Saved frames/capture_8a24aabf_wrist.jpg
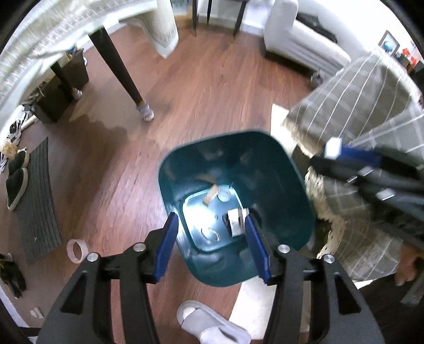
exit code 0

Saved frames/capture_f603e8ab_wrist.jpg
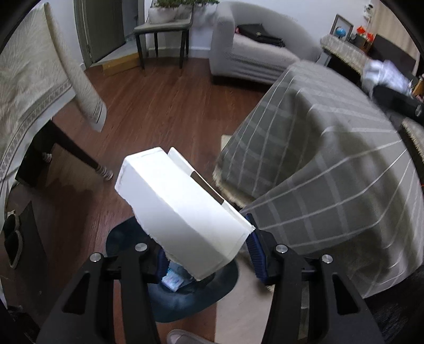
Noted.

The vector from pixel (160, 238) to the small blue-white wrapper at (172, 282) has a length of 48.3 centimeters.
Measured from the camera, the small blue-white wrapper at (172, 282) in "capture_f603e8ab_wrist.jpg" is 43.2 centimeters away.
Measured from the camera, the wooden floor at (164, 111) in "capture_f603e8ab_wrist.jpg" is 84.2 centimeters away.
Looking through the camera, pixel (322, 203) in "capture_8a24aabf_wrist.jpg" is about 22.4 centimeters away.
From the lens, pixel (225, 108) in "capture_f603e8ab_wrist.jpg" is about 90.4 centimeters away.
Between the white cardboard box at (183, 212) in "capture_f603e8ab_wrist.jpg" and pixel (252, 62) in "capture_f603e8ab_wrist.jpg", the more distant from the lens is pixel (252, 62) in "capture_f603e8ab_wrist.jpg".
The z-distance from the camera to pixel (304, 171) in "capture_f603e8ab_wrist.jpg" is 13.7 centimeters.
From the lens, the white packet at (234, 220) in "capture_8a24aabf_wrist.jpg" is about 45.7 centimeters away.
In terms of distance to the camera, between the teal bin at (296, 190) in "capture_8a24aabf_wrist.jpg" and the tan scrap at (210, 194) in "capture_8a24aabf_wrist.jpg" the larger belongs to the tan scrap.
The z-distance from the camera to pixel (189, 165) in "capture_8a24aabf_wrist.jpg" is 32.2 centimeters.
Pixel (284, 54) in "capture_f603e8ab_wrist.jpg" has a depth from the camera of 75.2 centimeters.
